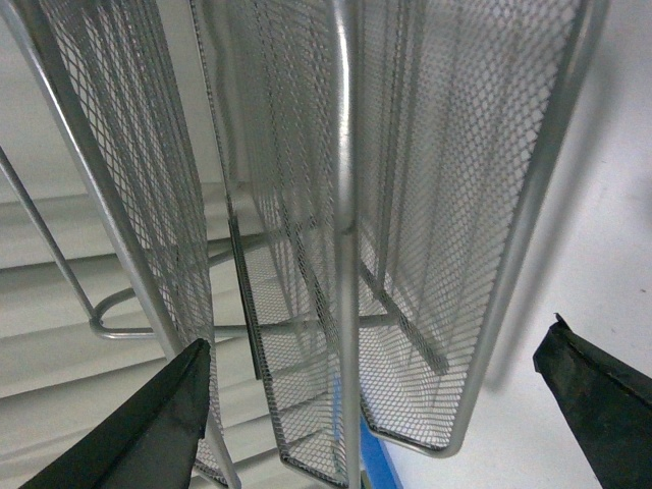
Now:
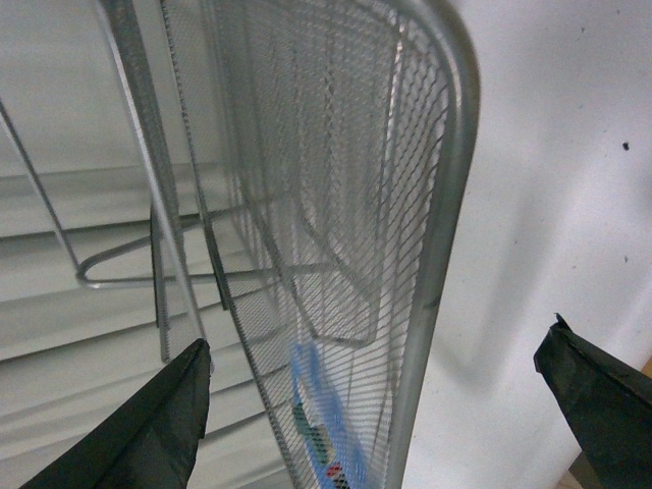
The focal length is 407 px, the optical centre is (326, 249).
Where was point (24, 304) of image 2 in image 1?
[26, 337]
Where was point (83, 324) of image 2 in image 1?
[90, 361]
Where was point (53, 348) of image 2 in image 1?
[57, 385]
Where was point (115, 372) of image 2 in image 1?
hidden
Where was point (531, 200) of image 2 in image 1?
out of view
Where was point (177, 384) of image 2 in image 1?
on the gripper
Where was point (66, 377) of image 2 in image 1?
[71, 416]
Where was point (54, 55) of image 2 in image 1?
hidden
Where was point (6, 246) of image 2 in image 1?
[6, 274]
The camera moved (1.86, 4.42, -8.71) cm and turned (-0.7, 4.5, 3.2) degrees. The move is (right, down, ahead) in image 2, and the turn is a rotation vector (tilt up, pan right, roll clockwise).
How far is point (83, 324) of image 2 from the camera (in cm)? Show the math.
Same point in image 1: (90, 361)
Lens distortion: small
With the camera's turn undone = (90, 361) rotated by (0.7, -4.5, -3.2) degrees = (53, 376)
Disparity in y = 376 - 324 = 52 px
Pixels from centre = 376 - 249 = 127 px
Depth = (focal length * move down - pixels from centre * move ahead) / disparity = (407 * 4.42 - 127 * (-8.71)) / 52 = (1798.94 - (-1106.17)) / 52 = 2905.11 / 52 = 55.9 cm
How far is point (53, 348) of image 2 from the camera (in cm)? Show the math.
Same point in image 1: (57, 385)
Lens distortion: small
With the camera's turn undone = (57, 385) rotated by (0.7, -4.5, -3.2) degrees = (18, 404)
Disparity in y = 404 - 348 = 56 px
Pixels from centre = 404 - 249 = 155 px
Depth = (focal length * move down - pixels from centre * move ahead) / disparity = (407 * 4.42 - 155 * (-8.71)) / 56 = (1798.94 - (-1350.05)) / 56 = 3148.99 / 56 = 56.2 cm
